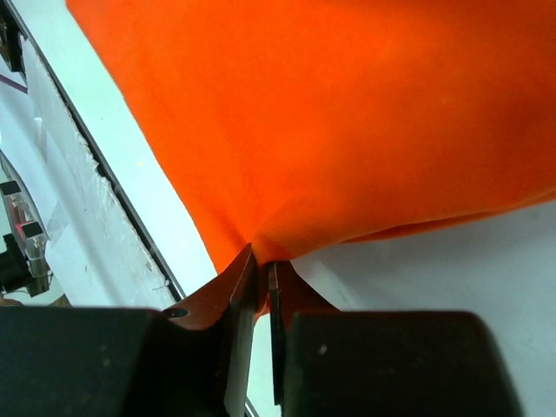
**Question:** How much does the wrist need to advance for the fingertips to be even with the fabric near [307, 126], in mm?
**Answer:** ~9 millimetres

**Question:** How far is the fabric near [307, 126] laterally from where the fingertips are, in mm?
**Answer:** right 16 millimetres

